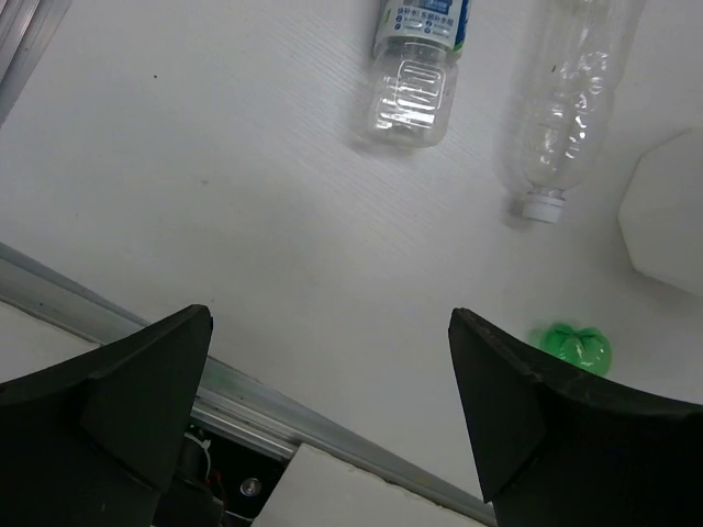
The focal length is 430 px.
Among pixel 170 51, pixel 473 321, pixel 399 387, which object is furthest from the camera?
pixel 399 387

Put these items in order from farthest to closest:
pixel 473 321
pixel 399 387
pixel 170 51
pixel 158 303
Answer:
pixel 399 387
pixel 158 303
pixel 170 51
pixel 473 321

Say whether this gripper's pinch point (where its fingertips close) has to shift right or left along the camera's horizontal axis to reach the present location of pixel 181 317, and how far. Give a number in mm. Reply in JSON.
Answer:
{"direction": "left", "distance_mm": 43}

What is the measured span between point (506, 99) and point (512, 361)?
362 millimetres

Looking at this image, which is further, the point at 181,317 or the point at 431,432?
the point at 431,432

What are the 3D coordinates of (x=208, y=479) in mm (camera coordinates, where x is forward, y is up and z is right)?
(409, -202, -129)

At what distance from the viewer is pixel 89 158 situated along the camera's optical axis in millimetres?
353

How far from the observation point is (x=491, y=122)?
0.393 m

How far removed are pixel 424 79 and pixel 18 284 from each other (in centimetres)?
37.6

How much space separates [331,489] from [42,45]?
1.532ft

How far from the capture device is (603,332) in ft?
1.476

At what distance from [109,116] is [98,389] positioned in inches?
13.22

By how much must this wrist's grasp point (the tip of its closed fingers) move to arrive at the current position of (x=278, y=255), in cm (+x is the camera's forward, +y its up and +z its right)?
(23.9, 2.8, -5.3)

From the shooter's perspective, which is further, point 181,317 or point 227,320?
point 227,320

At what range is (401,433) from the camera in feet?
1.434

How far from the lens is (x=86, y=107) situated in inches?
13.60

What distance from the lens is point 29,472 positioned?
0.217ft

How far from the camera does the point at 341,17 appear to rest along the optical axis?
0.360m

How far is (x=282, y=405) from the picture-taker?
0.418m

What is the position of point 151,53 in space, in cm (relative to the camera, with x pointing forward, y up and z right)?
(34.5, 17.3, -15.5)

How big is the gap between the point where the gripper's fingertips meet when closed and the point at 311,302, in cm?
25.2

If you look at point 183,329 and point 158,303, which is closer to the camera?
point 183,329

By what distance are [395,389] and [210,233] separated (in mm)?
232

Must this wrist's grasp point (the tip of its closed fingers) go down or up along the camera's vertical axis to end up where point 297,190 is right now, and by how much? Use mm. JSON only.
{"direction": "up", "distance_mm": 85}

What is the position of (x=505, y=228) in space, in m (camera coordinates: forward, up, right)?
(0.414, 0.037, 0.157)

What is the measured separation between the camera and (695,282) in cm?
36.7

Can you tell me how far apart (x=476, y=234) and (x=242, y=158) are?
0.226 metres
